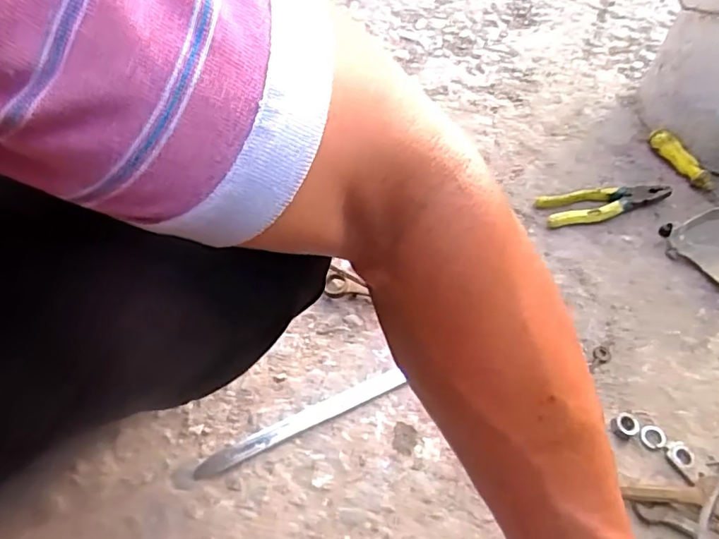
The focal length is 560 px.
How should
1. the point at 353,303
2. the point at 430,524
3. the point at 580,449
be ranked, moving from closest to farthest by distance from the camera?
the point at 580,449, the point at 430,524, the point at 353,303

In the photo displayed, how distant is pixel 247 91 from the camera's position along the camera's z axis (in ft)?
0.527

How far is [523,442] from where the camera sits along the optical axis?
0.228 m

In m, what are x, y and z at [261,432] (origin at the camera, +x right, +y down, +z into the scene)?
(-0.100, 0.167, 0.570)

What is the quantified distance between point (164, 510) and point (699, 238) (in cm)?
74.2

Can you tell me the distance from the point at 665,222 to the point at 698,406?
27.4 centimetres

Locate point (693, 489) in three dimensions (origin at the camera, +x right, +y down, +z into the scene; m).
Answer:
(0.337, 0.223, 0.562)

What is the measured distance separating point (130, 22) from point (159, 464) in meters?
0.507

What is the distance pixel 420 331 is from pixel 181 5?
0.477 ft

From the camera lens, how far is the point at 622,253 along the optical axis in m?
0.748

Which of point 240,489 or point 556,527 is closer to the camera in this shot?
point 556,527

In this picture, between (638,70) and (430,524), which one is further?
(638,70)

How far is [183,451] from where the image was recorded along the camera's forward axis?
1.856 feet

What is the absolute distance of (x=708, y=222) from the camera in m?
0.768

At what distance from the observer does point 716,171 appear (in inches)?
33.43

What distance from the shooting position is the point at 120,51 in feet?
0.474

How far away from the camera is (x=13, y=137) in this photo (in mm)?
157

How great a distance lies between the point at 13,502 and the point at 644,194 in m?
0.846

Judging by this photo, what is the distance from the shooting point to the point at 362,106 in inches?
7.50

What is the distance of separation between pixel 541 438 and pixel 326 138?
0.483 ft

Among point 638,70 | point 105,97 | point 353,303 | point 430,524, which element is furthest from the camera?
point 638,70

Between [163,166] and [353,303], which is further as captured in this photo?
[353,303]

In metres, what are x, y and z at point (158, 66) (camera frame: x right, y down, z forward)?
(-0.054, -0.054, 0.149)
